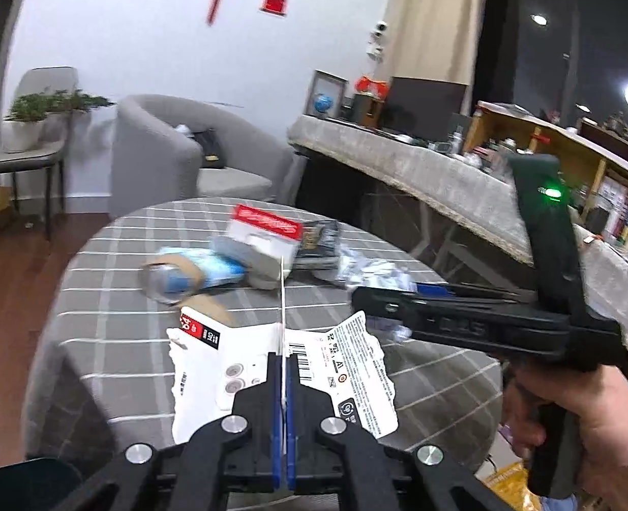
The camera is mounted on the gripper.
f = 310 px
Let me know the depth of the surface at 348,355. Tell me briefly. Roughly 14.3 centimetres from the viewpoint.
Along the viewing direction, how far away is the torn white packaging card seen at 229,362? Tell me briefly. That's 13.4 centimetres.
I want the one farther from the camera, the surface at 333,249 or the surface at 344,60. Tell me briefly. The more distant is the surface at 344,60.
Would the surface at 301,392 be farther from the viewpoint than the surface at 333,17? no
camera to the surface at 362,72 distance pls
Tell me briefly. Depth: 178.6 centimetres.
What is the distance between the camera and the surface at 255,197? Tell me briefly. About 128.9 centimetres from the camera.
